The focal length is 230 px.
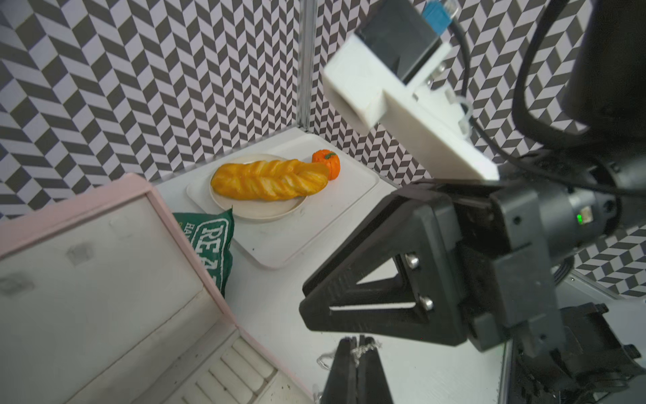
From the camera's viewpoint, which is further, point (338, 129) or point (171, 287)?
point (338, 129)

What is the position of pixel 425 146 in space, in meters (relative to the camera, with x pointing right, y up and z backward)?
(0.043, 0.033, -0.116)

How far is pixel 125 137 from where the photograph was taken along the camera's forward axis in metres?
0.39

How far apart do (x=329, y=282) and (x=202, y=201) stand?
441 mm

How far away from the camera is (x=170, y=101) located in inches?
16.44

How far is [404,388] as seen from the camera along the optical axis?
31.8 centimetres

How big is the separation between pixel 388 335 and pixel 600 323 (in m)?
0.36

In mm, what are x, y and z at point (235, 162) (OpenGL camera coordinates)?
(-252, 119, -534)

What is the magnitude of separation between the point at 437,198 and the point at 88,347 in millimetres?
256

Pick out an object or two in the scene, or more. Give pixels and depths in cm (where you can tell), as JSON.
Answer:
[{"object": "chain", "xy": [363, 348]}, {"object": "bare table", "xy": [420, 377], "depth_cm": 33.1}]

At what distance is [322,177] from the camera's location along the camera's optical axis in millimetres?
473

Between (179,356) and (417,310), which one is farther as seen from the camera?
(179,356)

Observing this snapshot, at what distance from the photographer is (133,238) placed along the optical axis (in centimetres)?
16.1

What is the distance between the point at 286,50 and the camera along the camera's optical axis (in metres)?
0.58

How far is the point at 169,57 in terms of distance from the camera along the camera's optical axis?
1.257 feet

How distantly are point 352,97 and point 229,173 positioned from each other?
0.43 m

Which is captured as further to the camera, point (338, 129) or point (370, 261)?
point (338, 129)

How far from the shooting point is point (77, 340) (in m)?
0.16
